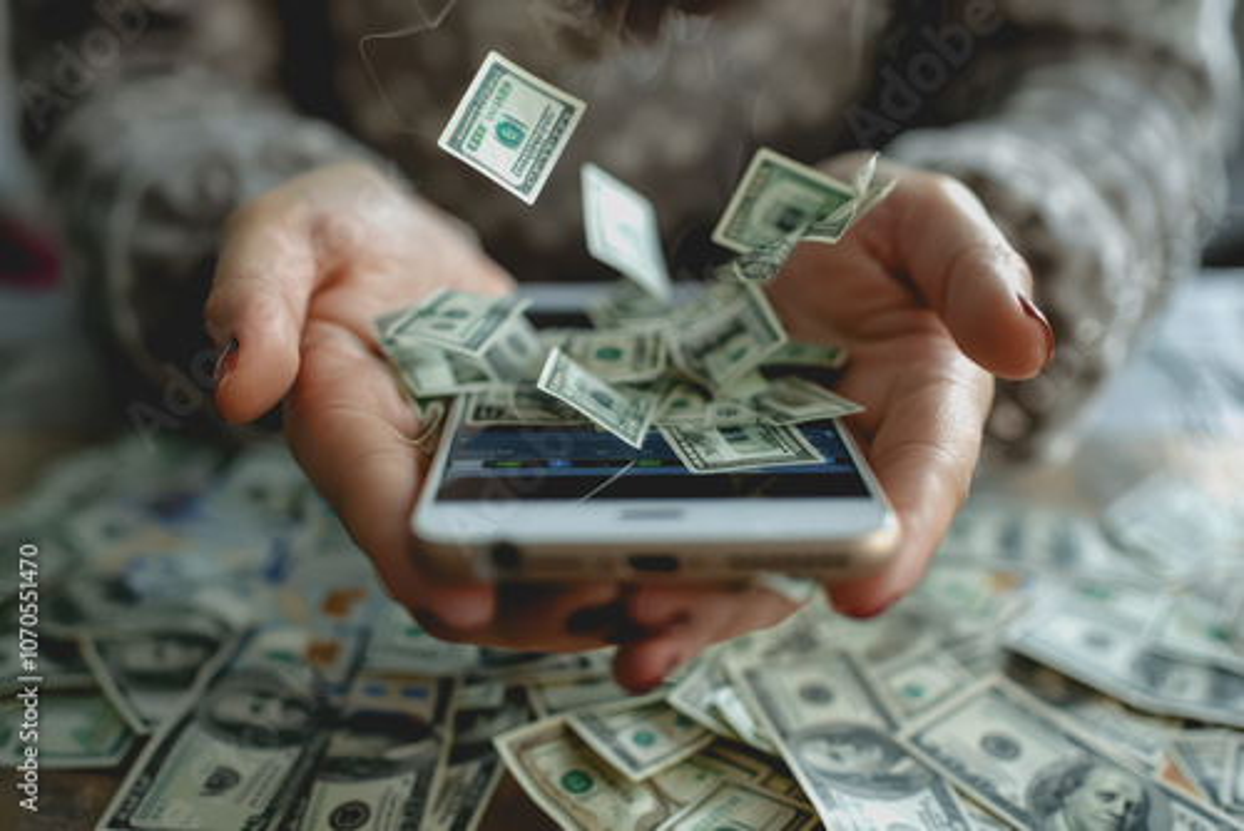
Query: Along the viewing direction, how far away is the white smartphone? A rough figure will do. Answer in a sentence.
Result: I'd estimate 186 millimetres.
